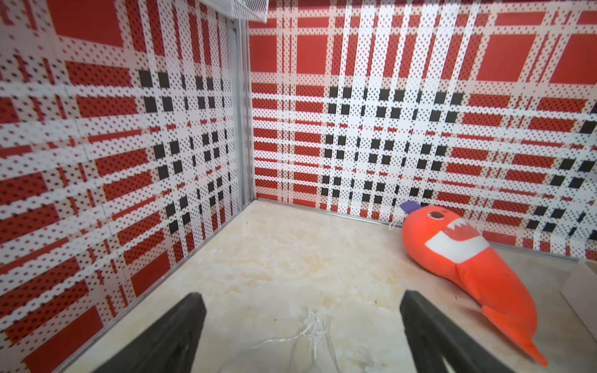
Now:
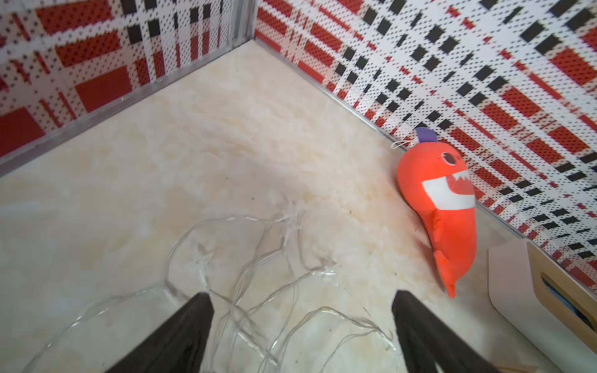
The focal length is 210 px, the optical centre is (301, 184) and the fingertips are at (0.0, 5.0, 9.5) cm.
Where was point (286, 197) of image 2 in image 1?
[306, 308]
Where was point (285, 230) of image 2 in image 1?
[313, 341]
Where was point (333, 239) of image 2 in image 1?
[367, 336]
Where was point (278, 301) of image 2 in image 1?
out of view
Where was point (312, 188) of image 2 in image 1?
[329, 291]
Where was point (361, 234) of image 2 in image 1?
[395, 322]
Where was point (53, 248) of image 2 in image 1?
out of view
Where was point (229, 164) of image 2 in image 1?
[249, 295]
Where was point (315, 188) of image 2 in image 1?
[332, 290]
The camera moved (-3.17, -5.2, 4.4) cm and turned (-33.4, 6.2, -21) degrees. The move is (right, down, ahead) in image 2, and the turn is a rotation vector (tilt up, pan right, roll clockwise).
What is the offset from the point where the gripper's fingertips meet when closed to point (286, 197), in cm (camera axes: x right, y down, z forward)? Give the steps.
Match in image 1: (306, 308)
Lens distortion: small, but non-square pixels can throw off triangulation
Depth ≈ 28.4 cm
Right of the camera = (x − centre x) × depth ÷ focal length = (286 − 301) × 28.4 ÷ 210 = -2.0 cm
Down from the camera = (y − centre y) × depth ÷ focal length = (197 − 184) × 28.4 ÷ 210 = 1.8 cm
From the fingertips = (right, down, depth) − fingertips = (-2.0, 1.8, 28.4) − (0.0, 5.0, 9.5) = (-2.0, -3.2, 18.9) cm
Would closing now pinch that exact spot? no
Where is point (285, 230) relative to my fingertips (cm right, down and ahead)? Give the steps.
Match in image 1: (313, 341)
Lens distortion: small, but non-square pixels can throw off triangulation
Depth ≈ 26.1 cm
Right of the camera ≈ -1.9 cm
Down from the camera ≈ 5.4 cm
From the fingertips = (right, down, depth) − fingertips = (-1.9, 5.4, 26.1) − (0.0, 5.0, 9.5) = (-1.9, 0.4, 16.6) cm
Would closing now pinch that exact spot? no
